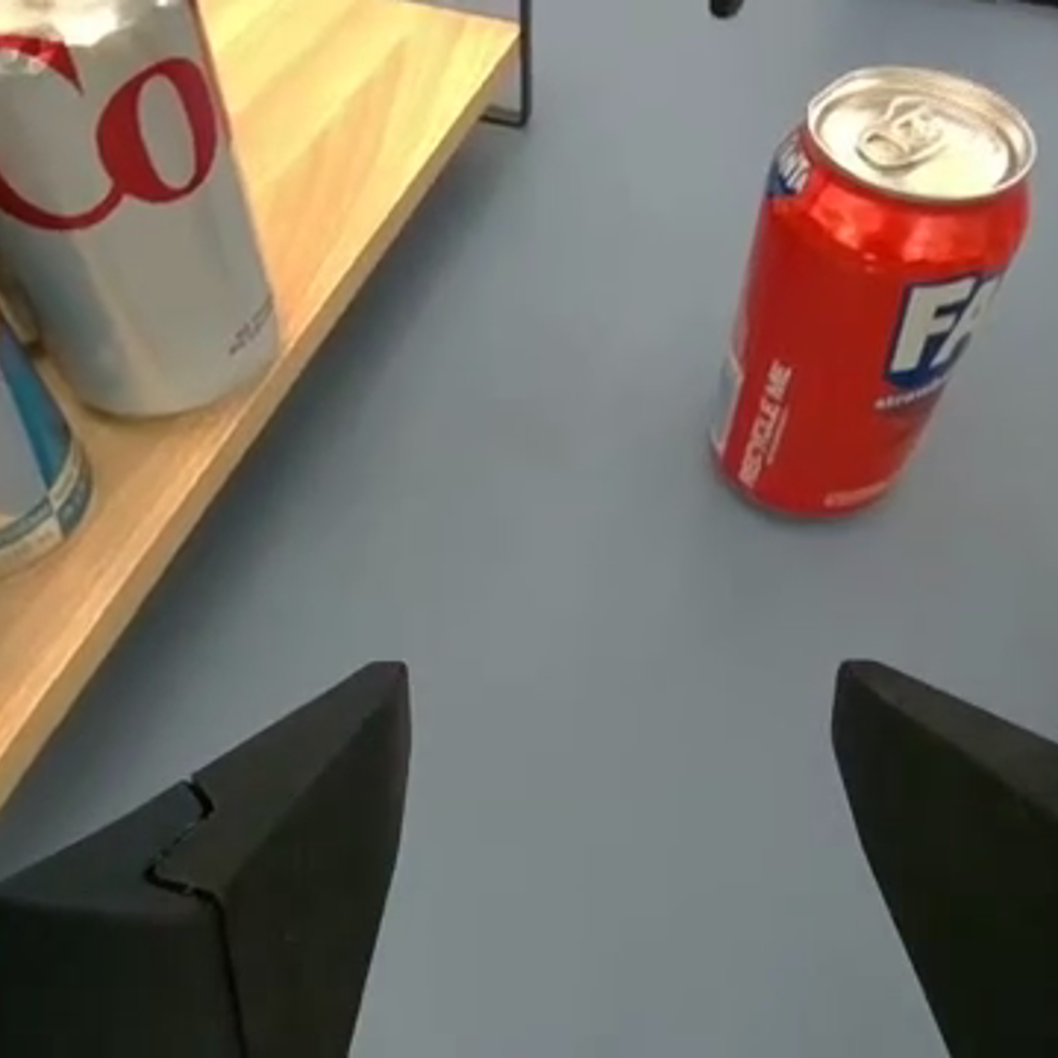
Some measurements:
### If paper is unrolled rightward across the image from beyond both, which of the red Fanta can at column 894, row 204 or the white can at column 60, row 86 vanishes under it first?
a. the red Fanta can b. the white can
b

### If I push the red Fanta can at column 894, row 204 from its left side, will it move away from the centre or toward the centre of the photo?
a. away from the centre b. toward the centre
a

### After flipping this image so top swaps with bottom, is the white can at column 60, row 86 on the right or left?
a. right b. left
b

